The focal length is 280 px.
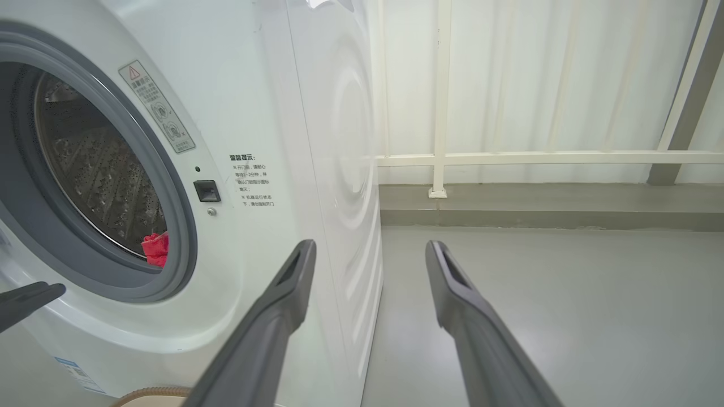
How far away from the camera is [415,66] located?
90.8 centimetres

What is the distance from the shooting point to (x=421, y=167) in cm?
108.7

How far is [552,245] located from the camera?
0.841 metres

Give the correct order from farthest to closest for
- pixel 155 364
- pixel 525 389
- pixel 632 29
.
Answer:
pixel 632 29
pixel 155 364
pixel 525 389

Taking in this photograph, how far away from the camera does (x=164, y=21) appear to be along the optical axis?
0.180 meters

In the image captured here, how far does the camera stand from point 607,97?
0.858m

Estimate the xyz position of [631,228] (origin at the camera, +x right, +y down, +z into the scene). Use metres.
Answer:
(0.879, 0.084, 0.858)

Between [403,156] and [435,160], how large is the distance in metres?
0.113

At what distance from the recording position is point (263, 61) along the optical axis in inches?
7.15

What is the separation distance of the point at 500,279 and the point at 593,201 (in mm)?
496

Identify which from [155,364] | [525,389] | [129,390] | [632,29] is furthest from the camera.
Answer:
[632,29]

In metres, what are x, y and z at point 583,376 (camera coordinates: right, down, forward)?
(0.413, 0.324, 0.488)

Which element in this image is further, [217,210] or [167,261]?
[167,261]

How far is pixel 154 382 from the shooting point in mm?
418

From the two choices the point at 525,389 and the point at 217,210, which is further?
the point at 217,210

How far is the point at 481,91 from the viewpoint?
92.5cm

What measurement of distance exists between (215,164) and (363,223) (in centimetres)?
28.4

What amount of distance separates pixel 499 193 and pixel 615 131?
1.344 ft

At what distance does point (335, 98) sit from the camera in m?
0.316

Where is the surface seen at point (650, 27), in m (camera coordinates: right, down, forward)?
(0.868, -0.521, 0.760)

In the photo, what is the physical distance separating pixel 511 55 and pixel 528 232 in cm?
57.9

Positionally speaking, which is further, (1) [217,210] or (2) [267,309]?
(1) [217,210]

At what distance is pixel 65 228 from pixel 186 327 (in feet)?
0.812
